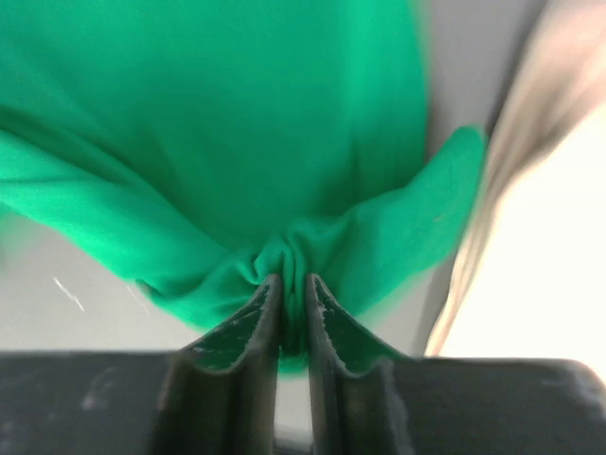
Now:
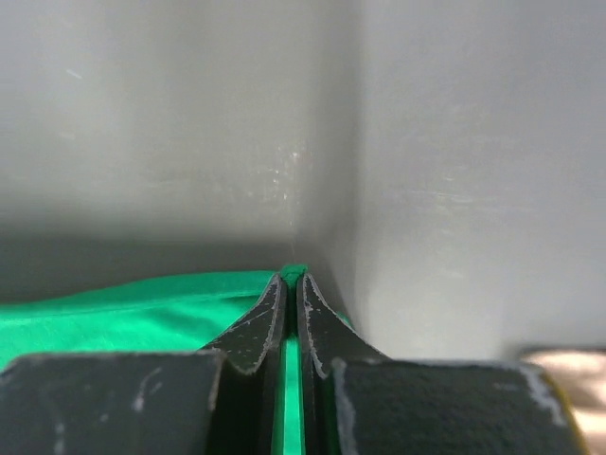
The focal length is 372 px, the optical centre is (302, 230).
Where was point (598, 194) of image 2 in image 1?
out of view
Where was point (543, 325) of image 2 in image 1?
out of view
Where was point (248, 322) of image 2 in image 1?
on the gripper
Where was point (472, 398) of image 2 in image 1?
on the gripper
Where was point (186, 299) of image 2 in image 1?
out of view
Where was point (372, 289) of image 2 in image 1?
out of view
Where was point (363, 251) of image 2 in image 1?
out of view
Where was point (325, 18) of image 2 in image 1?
out of view
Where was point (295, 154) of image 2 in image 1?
out of view
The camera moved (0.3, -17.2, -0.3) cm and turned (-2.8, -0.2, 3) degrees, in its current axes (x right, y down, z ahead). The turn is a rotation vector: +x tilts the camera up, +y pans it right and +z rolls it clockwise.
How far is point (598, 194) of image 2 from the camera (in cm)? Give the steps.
Same point in image 1: out of view, so can't triangulate
Estimated depth ~ 14.3 cm
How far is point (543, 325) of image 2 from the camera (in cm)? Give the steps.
Same point in image 1: out of view, so can't triangulate
Estimated depth ~ 17.1 cm
